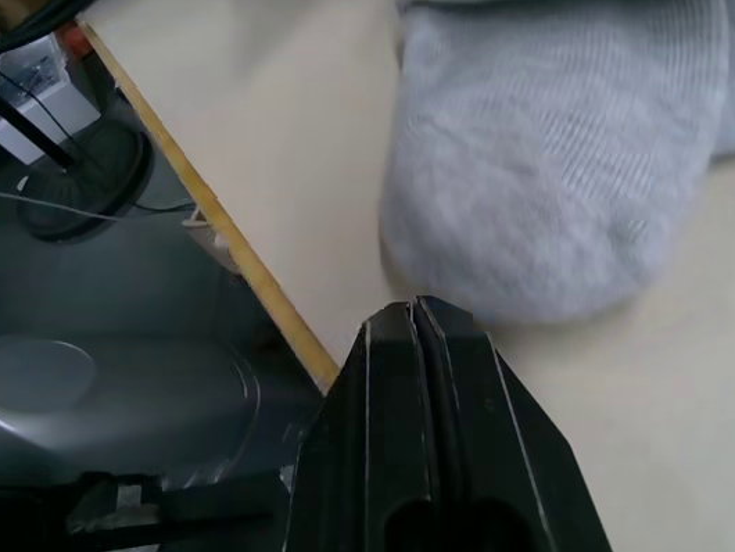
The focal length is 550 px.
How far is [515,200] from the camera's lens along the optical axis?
86 mm

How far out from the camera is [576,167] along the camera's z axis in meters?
0.09

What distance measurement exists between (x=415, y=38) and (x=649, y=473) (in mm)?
109

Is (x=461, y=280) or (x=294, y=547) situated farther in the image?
(x=461, y=280)

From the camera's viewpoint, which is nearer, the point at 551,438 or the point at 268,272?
the point at 551,438

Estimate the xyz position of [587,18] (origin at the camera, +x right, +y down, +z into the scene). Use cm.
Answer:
(4.4, -5.1, 10.4)

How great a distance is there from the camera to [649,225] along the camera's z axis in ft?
0.29

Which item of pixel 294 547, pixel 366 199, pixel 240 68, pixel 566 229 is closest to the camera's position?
pixel 294 547

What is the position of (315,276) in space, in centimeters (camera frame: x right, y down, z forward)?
(-1.2, 0.0, 12.6)

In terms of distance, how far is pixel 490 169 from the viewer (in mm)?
89

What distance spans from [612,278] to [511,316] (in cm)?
1.7

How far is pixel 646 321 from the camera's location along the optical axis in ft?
0.33

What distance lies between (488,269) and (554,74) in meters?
0.04

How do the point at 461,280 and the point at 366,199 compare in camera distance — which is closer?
the point at 461,280

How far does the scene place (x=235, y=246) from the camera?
0.465 ft

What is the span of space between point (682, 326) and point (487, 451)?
62 mm

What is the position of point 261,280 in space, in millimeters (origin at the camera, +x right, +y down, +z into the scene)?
(-27, 1, 139)

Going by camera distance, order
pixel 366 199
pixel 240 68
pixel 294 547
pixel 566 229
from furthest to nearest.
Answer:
pixel 240 68
pixel 366 199
pixel 566 229
pixel 294 547

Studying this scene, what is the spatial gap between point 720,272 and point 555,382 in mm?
41

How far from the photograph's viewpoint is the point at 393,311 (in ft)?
0.29

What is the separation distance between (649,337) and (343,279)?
0.208ft

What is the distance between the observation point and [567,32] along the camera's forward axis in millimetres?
105

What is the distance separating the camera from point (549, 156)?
88mm
